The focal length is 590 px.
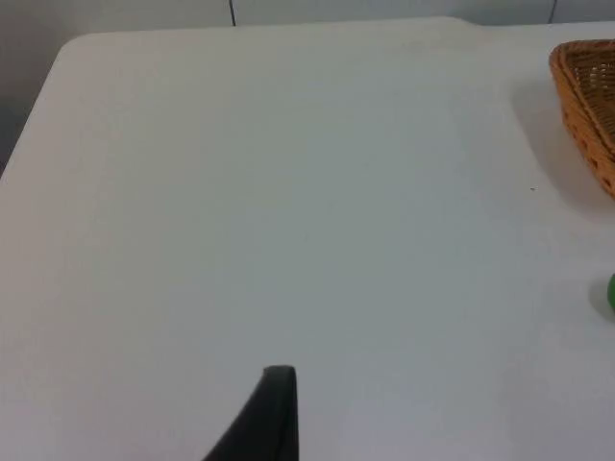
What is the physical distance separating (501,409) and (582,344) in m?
0.086

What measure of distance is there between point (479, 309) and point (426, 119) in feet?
0.784

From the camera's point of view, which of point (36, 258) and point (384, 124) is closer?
point (36, 258)

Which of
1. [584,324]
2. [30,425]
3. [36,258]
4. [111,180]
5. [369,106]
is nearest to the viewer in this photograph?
[30,425]

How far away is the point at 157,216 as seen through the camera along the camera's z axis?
21.41 inches

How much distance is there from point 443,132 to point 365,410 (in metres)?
0.314

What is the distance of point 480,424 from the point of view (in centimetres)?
40.4

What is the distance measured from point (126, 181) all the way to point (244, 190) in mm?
117

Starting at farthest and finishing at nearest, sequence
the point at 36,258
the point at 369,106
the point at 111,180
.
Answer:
1. the point at 369,106
2. the point at 111,180
3. the point at 36,258

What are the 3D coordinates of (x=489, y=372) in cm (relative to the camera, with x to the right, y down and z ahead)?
(12.9, 9.5, 42.9)

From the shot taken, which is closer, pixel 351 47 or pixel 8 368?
pixel 8 368

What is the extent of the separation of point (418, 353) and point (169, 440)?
18.8 cm

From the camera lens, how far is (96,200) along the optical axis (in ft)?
1.838

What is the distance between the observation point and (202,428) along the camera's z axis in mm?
409

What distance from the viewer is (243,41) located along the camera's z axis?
73.1cm

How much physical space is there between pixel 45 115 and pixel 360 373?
1.499ft

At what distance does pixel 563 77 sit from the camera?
54.8 centimetres

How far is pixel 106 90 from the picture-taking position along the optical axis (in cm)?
67.5

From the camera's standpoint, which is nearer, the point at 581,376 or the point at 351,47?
the point at 581,376

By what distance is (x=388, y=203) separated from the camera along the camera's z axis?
54.3cm

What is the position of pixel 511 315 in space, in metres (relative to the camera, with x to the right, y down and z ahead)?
(0.155, 0.058, 0.460)

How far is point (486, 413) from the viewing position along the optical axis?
0.410 meters

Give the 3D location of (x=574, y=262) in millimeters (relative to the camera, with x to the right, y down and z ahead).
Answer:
(217, 18, 490)
